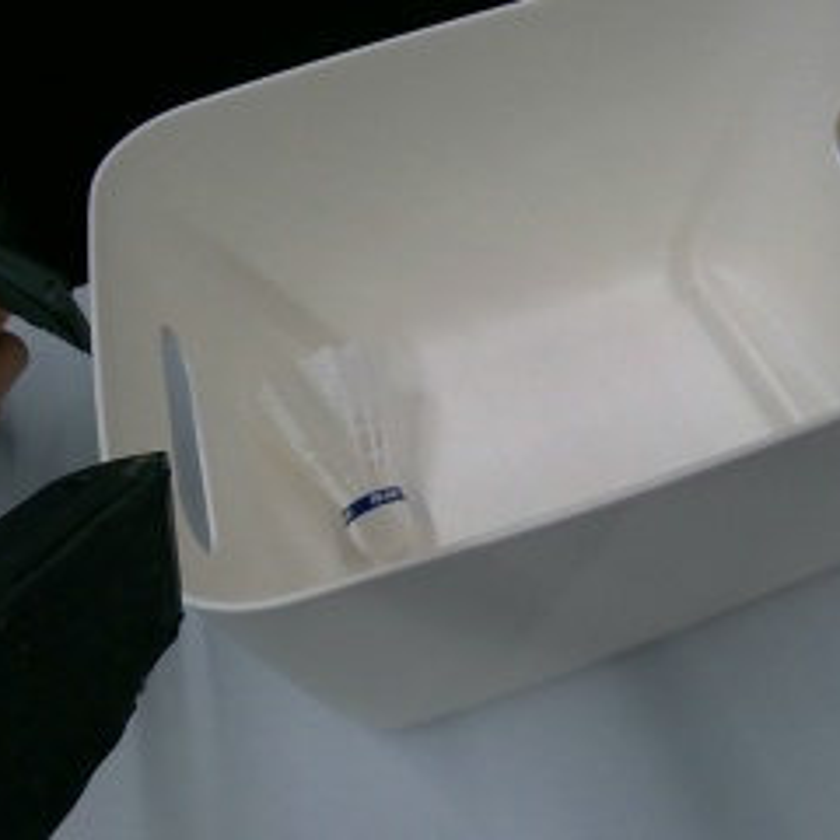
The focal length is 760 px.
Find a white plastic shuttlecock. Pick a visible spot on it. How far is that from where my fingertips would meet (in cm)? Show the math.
Where the fingertips would meet: pixel (531, 464), depth ≈ 11.2 cm
White plastic shuttlecock: pixel (341, 411), depth ≈ 34.1 cm
Ahead = object depth - fingertip depth = 34.1 - 11.2 = 22.9 cm
Right of the fingertips ≈ -6.7 cm
Down from the fingertips ≈ -1.0 cm
Total distance = √(ahead² + right² + down²) = √(22.9² + (-6.7)² + (-1.0)²) = 23.9 cm
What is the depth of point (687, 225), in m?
0.354
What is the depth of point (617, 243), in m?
0.352
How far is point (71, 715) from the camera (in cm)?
7.1
